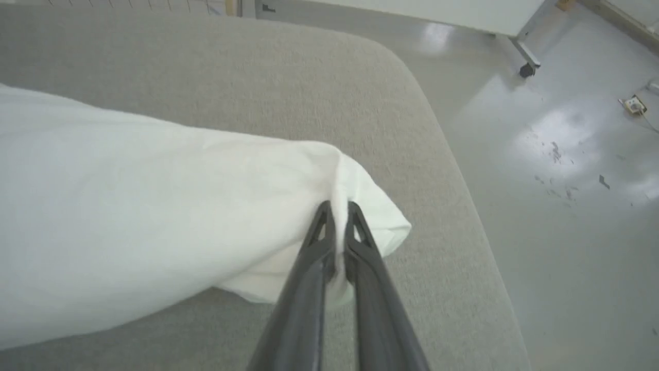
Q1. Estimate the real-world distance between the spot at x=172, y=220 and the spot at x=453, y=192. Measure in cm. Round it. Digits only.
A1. 23

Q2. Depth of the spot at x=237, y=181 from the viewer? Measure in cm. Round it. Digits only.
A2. 15

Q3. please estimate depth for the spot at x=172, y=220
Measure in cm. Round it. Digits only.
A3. 14

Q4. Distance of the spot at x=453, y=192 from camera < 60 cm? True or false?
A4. True.

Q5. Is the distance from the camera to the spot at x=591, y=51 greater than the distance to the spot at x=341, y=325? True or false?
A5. True.

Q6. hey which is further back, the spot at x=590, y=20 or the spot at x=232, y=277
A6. spot at x=590, y=20

